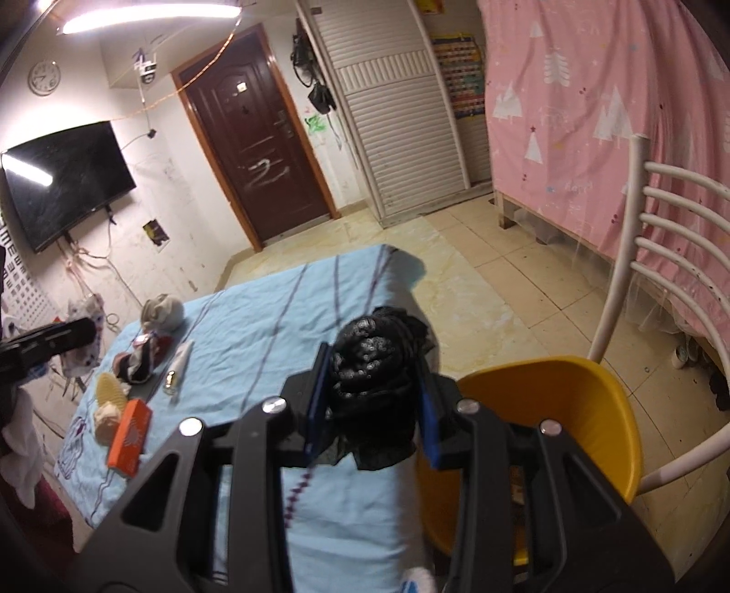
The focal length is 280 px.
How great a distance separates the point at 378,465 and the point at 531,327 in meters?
1.143

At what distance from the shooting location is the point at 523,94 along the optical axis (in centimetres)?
93.9

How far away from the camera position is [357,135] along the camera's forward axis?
5.527 feet

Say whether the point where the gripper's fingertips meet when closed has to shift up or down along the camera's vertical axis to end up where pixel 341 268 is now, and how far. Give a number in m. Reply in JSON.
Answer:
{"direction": "up", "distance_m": 0.058}

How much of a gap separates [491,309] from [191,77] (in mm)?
2912

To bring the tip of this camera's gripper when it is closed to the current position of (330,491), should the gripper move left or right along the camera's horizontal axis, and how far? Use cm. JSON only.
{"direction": "left", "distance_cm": 2.4}

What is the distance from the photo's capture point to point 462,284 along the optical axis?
1358mm

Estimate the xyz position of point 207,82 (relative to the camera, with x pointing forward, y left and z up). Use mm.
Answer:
(1669, 1438, 1820)

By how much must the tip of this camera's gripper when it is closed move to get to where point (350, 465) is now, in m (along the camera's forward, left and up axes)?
(0.013, 0.012, -0.069)

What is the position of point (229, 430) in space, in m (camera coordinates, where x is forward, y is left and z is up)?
(0.071, 0.044, -0.044)

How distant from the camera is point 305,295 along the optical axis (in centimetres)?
29.7

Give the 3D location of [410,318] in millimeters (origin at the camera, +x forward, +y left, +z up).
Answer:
(122, -18, -13)

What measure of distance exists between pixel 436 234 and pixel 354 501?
70.97 inches

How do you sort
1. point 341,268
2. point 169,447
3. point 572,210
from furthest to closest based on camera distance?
point 572,210 > point 341,268 > point 169,447

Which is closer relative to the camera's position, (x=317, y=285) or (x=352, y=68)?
(x=317, y=285)

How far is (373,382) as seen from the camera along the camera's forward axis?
0.310 ft

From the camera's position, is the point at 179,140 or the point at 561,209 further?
the point at 179,140

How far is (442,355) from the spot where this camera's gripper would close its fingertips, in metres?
1.021

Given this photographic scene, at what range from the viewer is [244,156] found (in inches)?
84.79

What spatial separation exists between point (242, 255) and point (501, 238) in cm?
232.1

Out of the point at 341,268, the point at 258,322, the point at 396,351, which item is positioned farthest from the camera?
the point at 341,268

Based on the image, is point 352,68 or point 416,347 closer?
point 416,347

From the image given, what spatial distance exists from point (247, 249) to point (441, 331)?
2.174 metres

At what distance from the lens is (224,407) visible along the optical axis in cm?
20.4

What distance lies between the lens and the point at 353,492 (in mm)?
128

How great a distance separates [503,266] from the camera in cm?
136.1

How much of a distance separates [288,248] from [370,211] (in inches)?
31.90
